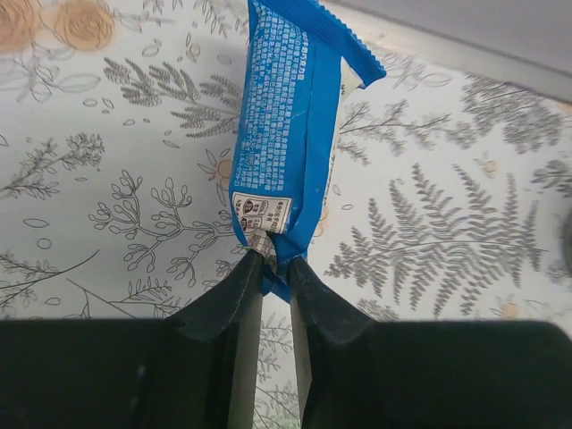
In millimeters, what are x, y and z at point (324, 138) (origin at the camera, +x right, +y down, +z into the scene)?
(17, -30, 134)

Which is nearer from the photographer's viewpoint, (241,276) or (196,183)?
(241,276)

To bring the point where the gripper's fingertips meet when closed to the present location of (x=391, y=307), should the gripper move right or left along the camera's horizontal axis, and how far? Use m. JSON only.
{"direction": "right", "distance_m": 0.072}

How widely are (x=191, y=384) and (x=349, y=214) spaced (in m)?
0.179

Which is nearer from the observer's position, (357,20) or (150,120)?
(150,120)

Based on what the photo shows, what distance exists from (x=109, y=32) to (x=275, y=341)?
19.3 centimetres

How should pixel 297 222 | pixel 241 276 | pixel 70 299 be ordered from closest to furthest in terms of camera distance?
pixel 241 276 < pixel 297 222 < pixel 70 299

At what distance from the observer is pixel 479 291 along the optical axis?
0.233m

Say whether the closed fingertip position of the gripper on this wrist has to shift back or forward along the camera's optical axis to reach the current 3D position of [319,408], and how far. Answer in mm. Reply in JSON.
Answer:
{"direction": "back", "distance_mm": 83}

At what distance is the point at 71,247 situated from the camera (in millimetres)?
182

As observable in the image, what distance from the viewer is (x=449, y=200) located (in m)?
0.226

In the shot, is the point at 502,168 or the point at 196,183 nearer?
the point at 196,183

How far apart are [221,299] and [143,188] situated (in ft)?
0.393

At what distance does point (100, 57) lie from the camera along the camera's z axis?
183mm

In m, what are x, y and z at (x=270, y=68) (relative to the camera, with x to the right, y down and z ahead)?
(-0.003, -0.057, 0.133)

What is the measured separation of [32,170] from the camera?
178 millimetres

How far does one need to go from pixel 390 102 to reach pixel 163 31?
0.453ft

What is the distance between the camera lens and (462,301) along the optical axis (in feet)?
0.756

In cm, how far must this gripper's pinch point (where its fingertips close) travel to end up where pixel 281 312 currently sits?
6.8

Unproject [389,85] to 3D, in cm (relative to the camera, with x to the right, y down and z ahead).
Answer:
(6.8, -8.2, 21.6)

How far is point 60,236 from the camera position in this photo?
181mm

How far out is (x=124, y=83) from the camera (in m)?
0.186

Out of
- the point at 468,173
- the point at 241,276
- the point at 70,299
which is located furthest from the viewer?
the point at 468,173

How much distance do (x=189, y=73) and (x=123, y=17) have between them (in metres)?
0.044

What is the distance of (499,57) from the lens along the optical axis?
23.6 cm

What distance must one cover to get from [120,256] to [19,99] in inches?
3.69

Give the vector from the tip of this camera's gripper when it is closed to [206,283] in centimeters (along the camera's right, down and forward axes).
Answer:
(-3.9, 1.9, 4.7)
